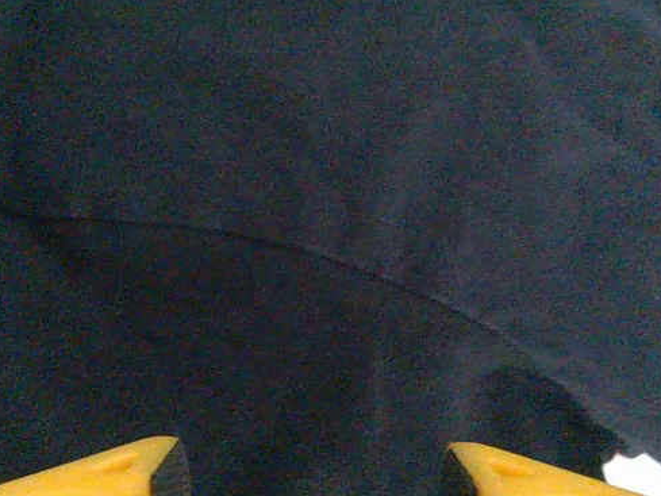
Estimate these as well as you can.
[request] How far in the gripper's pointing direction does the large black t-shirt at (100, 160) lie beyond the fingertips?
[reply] Close to 7 cm.
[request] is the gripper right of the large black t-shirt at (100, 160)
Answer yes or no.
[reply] Yes
